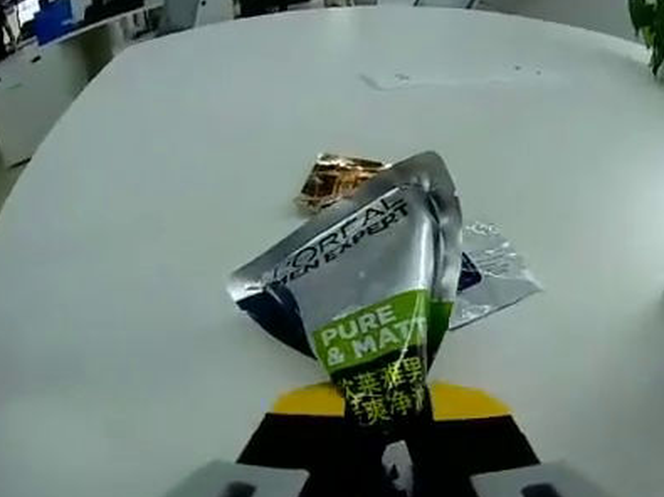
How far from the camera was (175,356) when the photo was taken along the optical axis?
0.161m

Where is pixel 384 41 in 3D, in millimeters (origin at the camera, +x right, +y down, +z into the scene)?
(77, -345, 516)

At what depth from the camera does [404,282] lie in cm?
10.7

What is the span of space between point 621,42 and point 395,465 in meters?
1.602

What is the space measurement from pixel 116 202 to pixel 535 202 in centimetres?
32.2

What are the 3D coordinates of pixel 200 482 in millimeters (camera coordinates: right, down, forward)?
(-29, 48, 58)

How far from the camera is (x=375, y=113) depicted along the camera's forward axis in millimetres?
321

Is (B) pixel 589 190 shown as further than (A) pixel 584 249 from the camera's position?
Yes

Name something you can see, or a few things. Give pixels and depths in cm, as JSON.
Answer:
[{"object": "silver tube", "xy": [379, 308], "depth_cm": 10.4}, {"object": "white table", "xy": [180, 207], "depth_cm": 23.8}]

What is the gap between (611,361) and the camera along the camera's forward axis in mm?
137

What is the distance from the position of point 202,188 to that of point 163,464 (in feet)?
0.620

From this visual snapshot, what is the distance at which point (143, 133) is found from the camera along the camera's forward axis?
32.5cm

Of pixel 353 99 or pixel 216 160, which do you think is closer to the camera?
pixel 216 160

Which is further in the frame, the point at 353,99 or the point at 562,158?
the point at 353,99

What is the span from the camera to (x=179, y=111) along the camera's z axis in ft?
1.156

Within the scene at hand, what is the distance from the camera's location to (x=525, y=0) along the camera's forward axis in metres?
2.132

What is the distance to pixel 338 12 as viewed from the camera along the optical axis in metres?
0.732

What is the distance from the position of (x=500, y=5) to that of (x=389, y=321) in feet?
11.542
